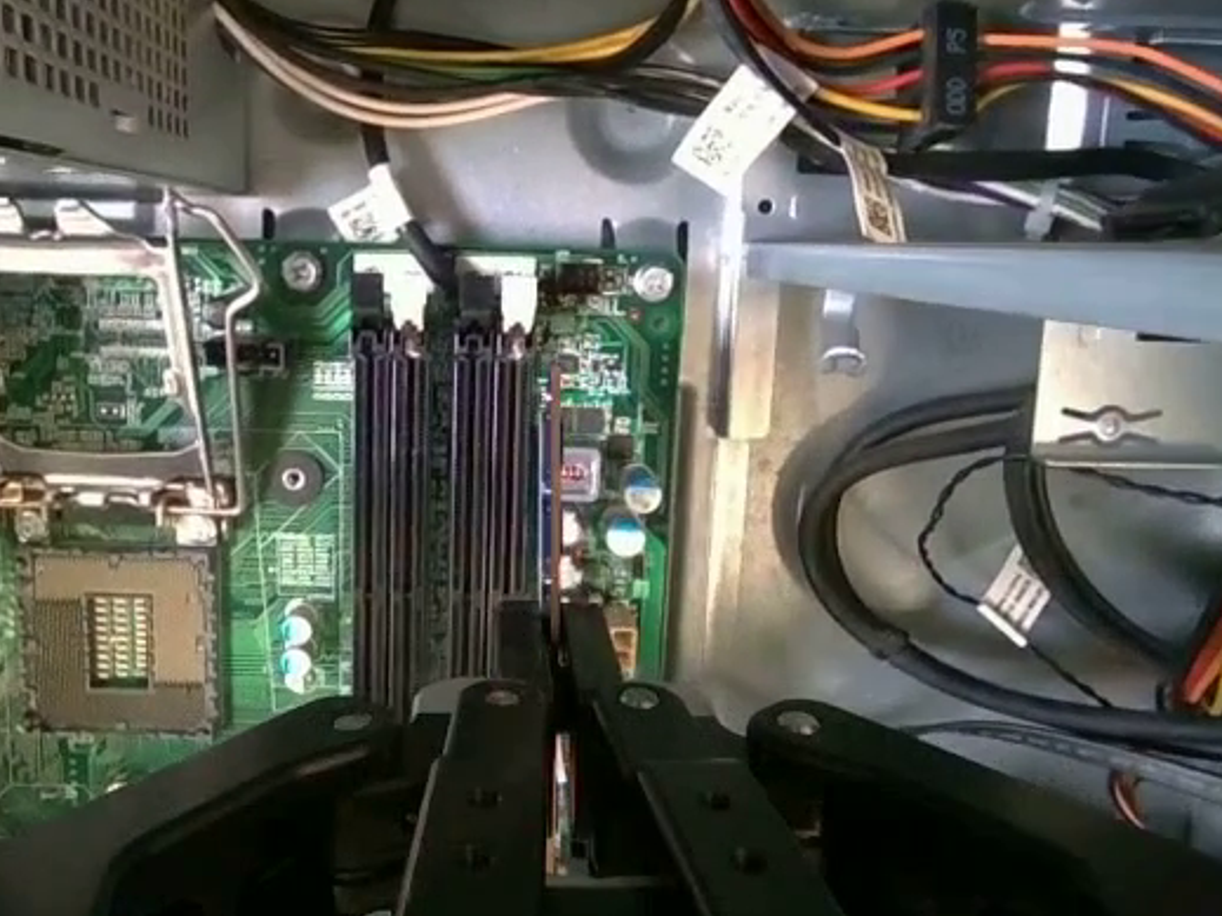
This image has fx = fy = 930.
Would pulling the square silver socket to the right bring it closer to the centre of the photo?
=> Yes
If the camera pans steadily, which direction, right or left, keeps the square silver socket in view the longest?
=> Left
